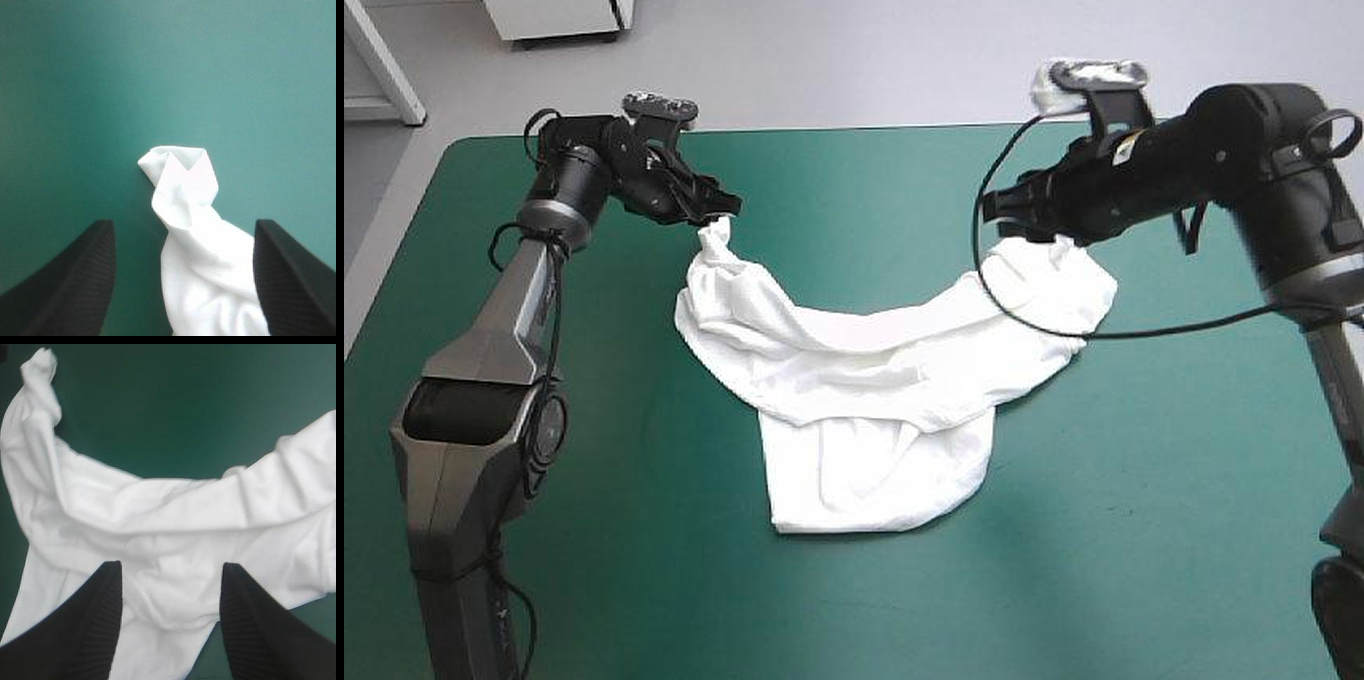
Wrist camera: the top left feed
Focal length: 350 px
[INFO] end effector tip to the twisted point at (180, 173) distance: 8.5cm
